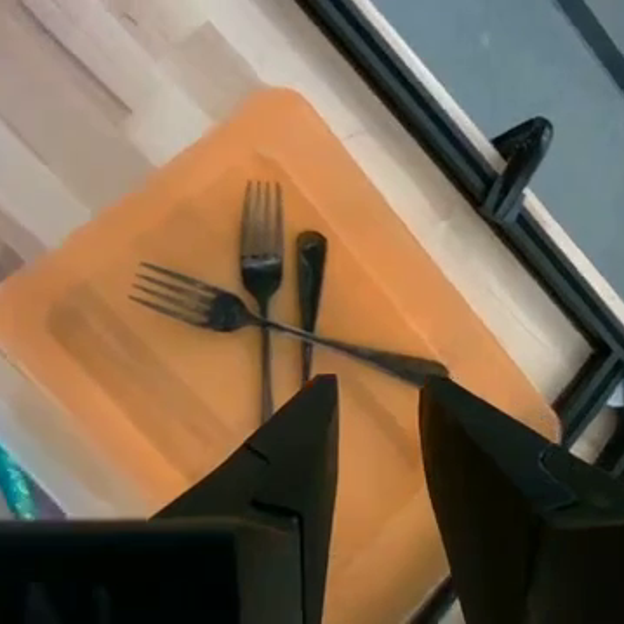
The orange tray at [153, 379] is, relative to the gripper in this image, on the left.
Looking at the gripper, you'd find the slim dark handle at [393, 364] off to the right in this shot.
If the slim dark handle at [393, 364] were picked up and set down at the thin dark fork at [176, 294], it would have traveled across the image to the left.
